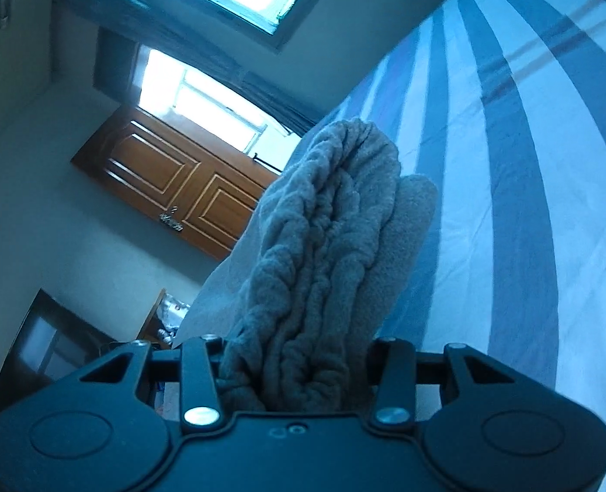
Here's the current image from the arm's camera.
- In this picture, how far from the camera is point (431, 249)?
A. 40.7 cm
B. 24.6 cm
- B
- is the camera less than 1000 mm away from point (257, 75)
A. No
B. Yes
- A
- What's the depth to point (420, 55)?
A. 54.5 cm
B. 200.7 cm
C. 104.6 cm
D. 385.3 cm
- A
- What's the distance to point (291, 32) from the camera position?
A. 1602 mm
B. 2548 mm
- A
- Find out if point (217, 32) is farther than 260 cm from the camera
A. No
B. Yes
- A
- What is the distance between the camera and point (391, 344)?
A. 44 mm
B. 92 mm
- B
